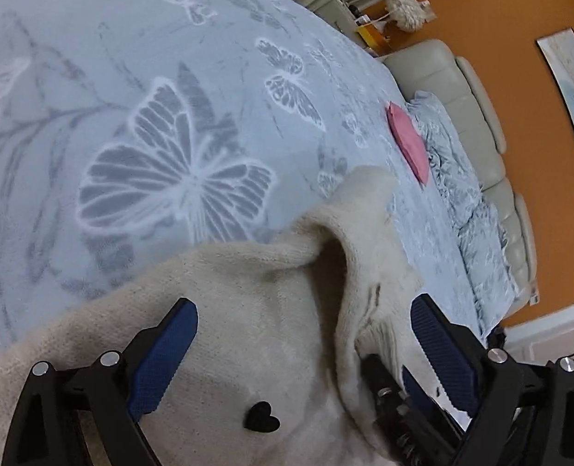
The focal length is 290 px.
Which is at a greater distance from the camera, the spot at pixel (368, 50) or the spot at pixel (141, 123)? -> the spot at pixel (368, 50)
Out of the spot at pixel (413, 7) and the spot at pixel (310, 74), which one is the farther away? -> the spot at pixel (413, 7)
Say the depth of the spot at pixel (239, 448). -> about 11.3 centimetres
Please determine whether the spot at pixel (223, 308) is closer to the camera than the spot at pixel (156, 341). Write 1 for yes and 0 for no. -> 0
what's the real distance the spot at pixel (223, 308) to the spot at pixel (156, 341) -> about 6.0 centimetres
